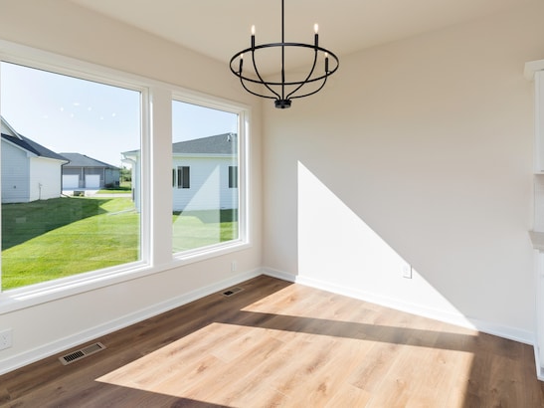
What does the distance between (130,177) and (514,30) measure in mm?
3731

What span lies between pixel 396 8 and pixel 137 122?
8.59 ft

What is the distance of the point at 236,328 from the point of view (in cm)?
299

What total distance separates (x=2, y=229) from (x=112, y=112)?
1.38 m

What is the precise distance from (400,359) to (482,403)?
572 millimetres

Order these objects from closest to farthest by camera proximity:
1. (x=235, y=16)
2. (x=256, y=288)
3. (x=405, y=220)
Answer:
(x=235, y=16) < (x=405, y=220) < (x=256, y=288)

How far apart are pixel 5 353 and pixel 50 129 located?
5.84 feet

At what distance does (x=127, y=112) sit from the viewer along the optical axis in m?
3.10

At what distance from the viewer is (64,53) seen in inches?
98.6

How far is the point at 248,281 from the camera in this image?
435 cm

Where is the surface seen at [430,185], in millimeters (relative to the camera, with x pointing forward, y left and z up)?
(3234, -1573, 183)

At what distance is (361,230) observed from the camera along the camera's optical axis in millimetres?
3711

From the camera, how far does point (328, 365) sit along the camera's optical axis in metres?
2.44

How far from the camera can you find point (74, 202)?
2.79 meters

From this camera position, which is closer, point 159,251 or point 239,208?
point 159,251

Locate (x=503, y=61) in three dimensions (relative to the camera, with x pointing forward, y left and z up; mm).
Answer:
(2837, -1999, 1235)

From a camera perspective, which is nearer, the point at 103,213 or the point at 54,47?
the point at 54,47

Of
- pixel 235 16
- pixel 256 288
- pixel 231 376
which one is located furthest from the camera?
pixel 256 288

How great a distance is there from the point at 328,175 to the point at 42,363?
3.36 metres

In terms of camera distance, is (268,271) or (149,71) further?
(268,271)

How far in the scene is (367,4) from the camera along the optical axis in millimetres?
2665

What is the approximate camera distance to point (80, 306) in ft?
8.67

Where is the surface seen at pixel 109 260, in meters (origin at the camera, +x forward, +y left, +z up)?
(3.01, 1.60, -0.55)
